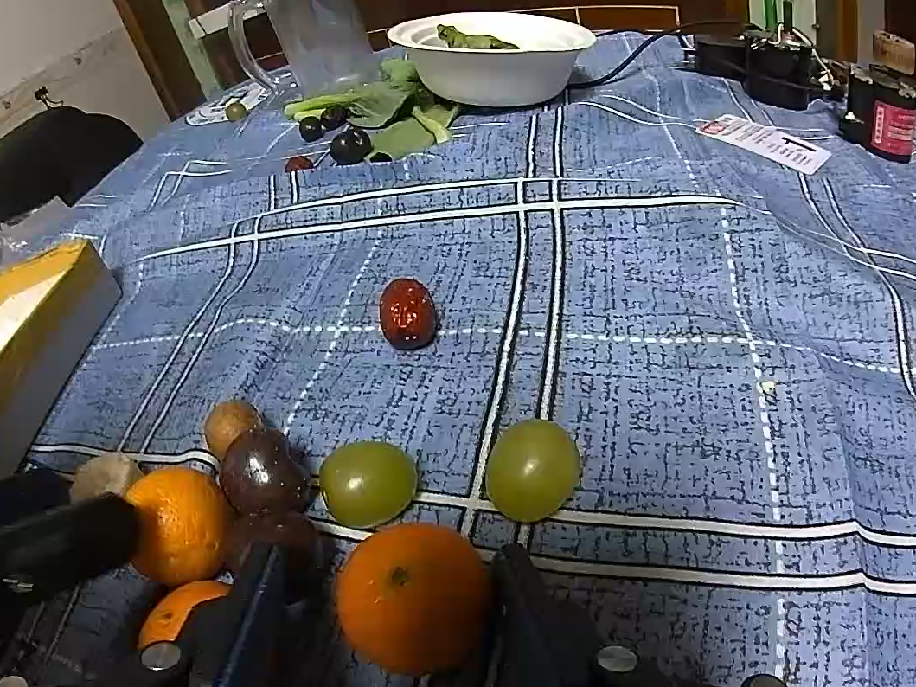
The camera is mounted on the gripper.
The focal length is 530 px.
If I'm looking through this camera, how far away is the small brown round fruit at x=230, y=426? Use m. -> 0.167
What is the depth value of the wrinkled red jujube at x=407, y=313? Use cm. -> 18.5
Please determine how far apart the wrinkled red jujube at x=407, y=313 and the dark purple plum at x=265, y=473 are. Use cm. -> 7.6
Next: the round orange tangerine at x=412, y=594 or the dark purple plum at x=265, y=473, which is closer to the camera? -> round orange tangerine
